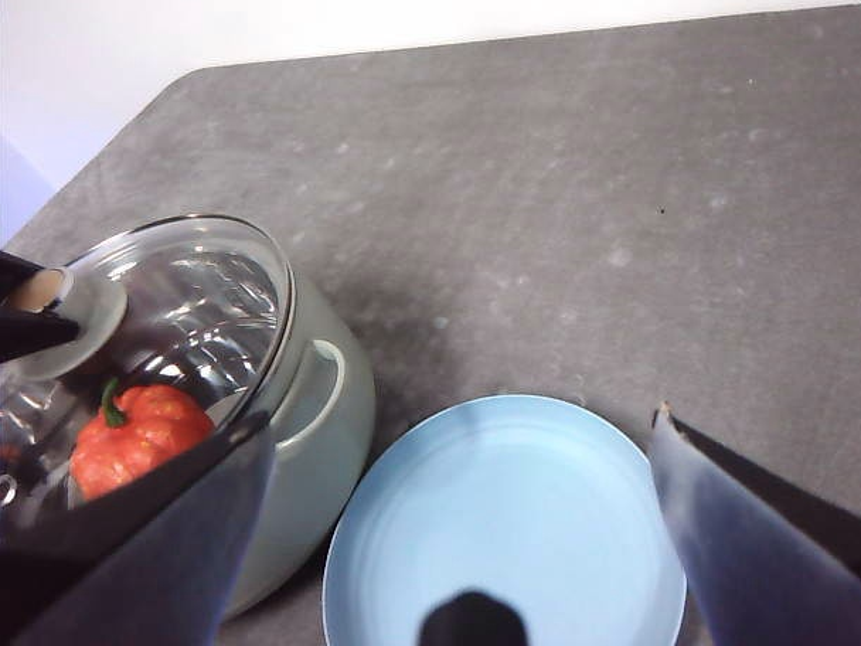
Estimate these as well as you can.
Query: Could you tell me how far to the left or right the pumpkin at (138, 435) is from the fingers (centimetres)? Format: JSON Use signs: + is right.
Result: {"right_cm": -18.7}
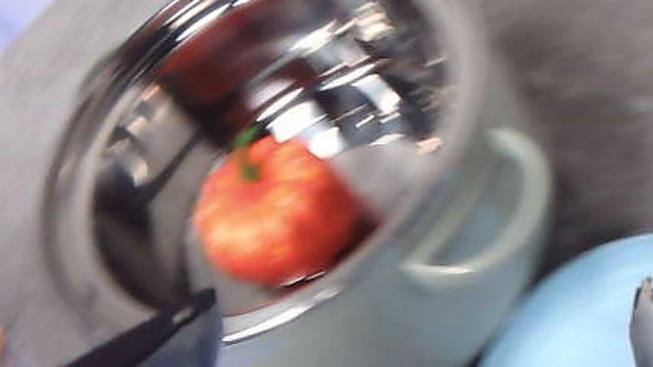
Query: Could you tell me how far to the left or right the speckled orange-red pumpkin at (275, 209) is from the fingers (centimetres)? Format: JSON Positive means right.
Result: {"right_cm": -7.3}
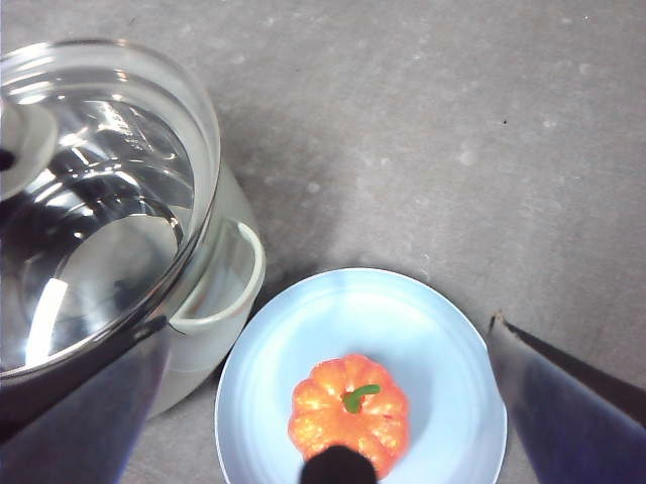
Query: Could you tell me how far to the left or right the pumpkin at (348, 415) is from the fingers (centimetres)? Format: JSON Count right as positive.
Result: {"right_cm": 1.1}
